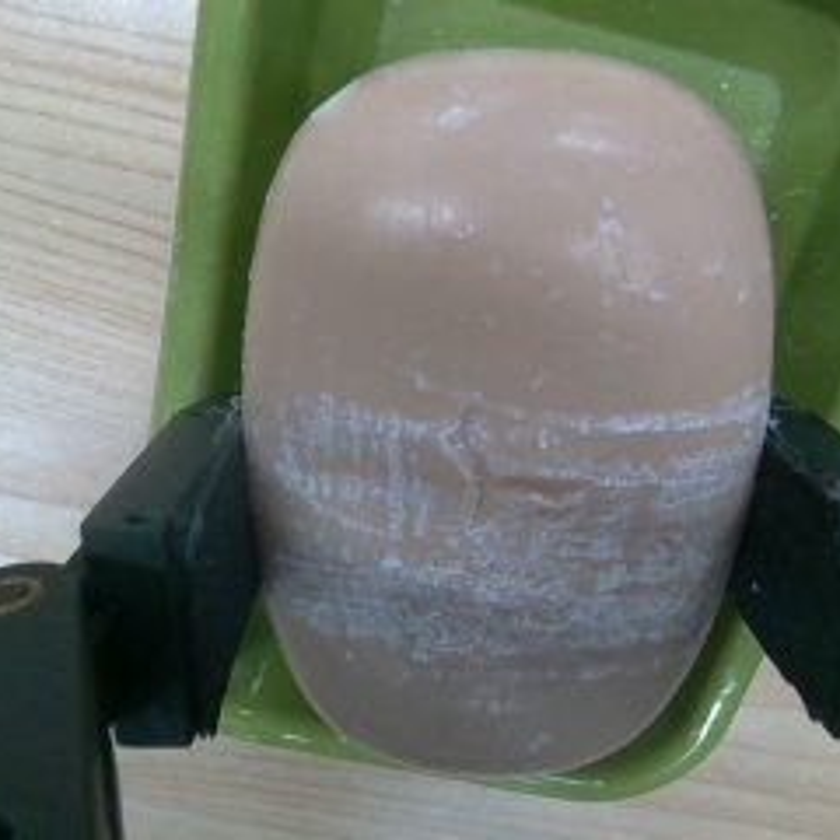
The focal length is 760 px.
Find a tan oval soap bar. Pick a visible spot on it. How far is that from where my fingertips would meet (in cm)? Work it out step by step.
Where the fingertips would meet: pixel (503, 463), depth ≈ 11.2 cm
Tan oval soap bar: pixel (509, 334), depth ≈ 6.7 cm
Ahead = object depth - fingertip depth = 6.7 - 11.2 = -4.5 cm
Right of the fingertips ≈ -0.3 cm
Down from the fingertips ≈ -1.4 cm
Total distance = √(ahead² + right² + down²) = √((-4.5)² + (-0.3)² + (-1.4)²) = 4.7 cm
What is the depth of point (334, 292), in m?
0.068
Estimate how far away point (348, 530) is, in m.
0.078
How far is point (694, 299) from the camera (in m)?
0.068
